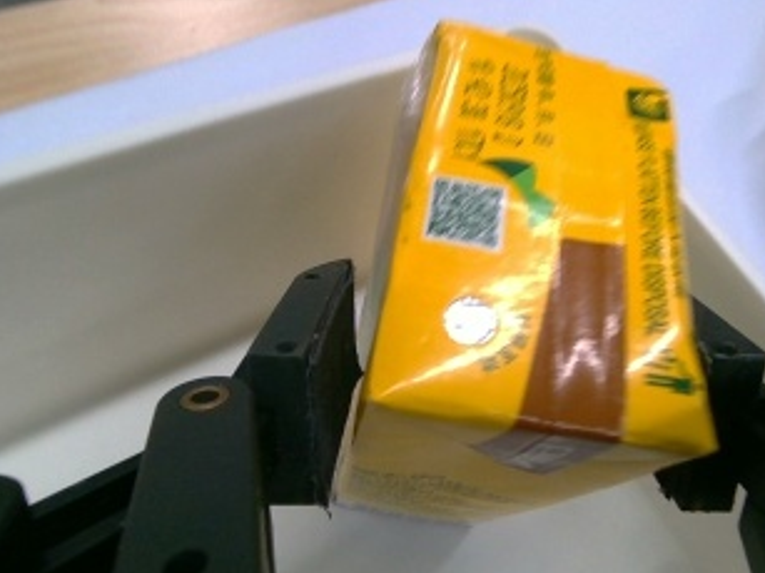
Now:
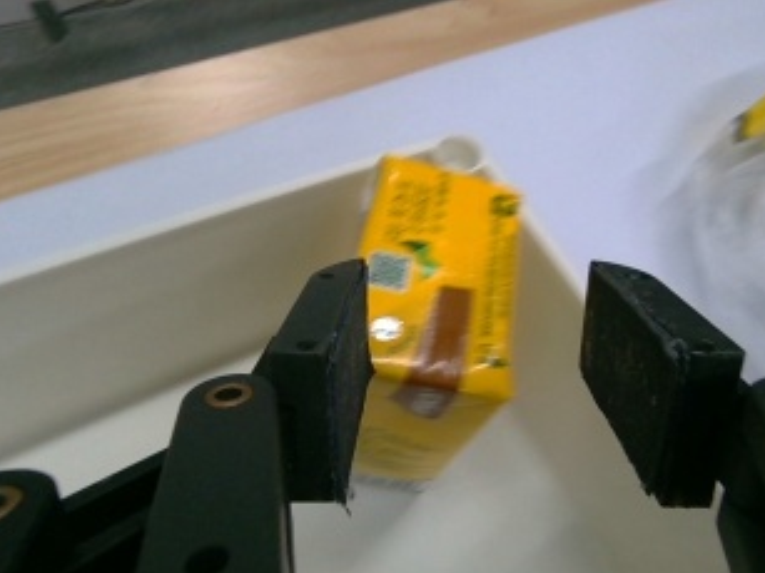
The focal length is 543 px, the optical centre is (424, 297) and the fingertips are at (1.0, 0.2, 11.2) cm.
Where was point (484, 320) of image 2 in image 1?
[647, 303]
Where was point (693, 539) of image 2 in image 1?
out of view
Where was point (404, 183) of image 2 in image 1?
[481, 62]
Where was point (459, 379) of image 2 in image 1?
[617, 418]
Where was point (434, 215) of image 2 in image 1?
[537, 116]
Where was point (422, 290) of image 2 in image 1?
[528, 247]
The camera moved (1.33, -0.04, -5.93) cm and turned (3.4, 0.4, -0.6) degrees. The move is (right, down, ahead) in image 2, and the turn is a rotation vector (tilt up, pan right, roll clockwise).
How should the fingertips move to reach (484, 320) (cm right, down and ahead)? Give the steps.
In image 1: (647, 303)
Lens distortion: small
Corrected for the turn = (647, 303) rotated by (-3.4, -0.4, 0.6) degrees = (643, 338)
Disparity in x = 643 - 484 = 159 px
Pixels from centre = 643 - 424 = 219 px
Depth = (focal length × move right - pixels from centre × move ahead) / disparity = (543 × 1.33 - 219 × (-5.93)) / 159 = (722.19 - (-1298.67)) / 159 = 2020.86 / 159 = 12.7 cm
Right of the camera = (x - centre x) × depth / focal length = (484 - 424) × 12.7 / 543 = 1.4 cm
Down from the camera = (y - centre y) × depth / focal length = (320 - 297) × 12.7 / 543 = 0.5 cm
Offset = (right, down, depth) - fingertips = (1.4, 0.5, 12.7) - (1.0, 0.2, 11.2) = (0.4, 0.3, 1.5) cm
If I closed now, would that point be between the fingertips? maybe
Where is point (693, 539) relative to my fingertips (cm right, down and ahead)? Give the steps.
In image 1: out of view, so can't triangulate
Depth by eye ≈ 16.5 cm
Right of the camera = (x - centre x) × depth / focal length = (693 - 424) × 16.5 / 543 = 8.2 cm
Down from the camera = (y - centre y) × depth / focal length = (539 - 297) × 16.5 / 543 = 7.4 cm
Offset = (right, down, depth) - fingertips = (8.2, 7.4, 16.5) - (1.0, 0.2, 11.2) = (7.2, 7.2, 5.3) cm
If I closed now, would that point be between the fingertips? no
